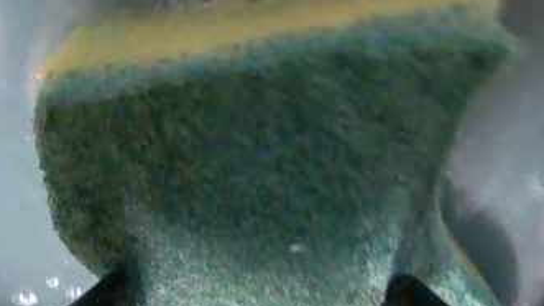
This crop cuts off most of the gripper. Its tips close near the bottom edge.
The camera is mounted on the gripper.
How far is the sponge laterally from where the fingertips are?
Left by 0.1 centimeters.
